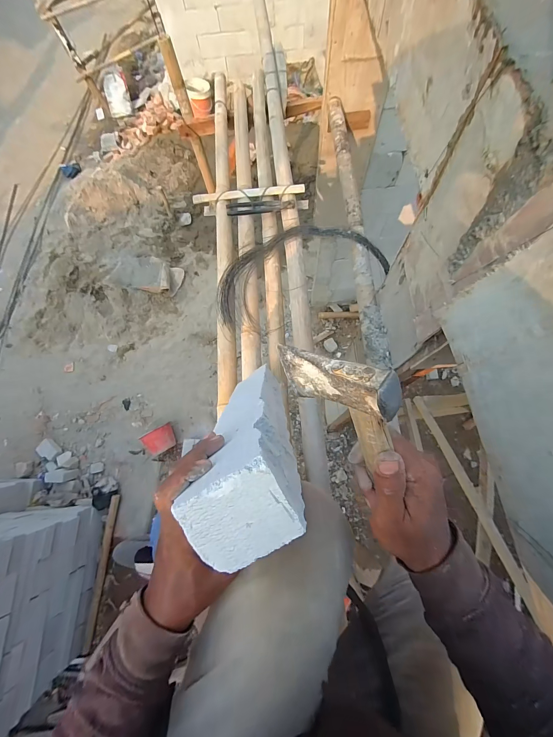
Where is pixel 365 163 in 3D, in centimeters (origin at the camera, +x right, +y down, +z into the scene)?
(46.8, -108.7, 148.1)

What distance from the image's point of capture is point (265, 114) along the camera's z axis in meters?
1.214

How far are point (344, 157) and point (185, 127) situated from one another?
0.820 m

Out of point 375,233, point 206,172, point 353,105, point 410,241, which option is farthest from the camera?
point 375,233

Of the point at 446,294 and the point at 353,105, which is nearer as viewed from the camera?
the point at 446,294

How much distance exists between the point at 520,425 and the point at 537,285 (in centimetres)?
17.8

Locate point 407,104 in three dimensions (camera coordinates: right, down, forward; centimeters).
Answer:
(28.4, -57.1, 60.1)

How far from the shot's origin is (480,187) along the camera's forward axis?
41.0 cm

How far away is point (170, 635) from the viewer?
0.821ft

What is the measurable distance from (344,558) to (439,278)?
49.9 cm

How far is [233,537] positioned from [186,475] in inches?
2.47

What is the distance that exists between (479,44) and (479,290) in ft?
1.098

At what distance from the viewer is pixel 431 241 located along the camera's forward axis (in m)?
0.557

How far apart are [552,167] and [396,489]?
38.2 cm

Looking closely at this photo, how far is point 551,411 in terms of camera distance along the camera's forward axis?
331 millimetres

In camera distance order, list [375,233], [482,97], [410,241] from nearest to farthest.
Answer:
[482,97]
[410,241]
[375,233]

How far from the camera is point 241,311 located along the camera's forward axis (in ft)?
2.932

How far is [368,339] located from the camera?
2.783 ft

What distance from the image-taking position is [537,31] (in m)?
0.357

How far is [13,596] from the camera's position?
5.992ft

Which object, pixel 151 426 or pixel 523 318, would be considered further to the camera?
pixel 151 426

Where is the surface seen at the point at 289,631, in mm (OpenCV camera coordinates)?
(12, 234, 261)

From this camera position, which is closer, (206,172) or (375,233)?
(206,172)
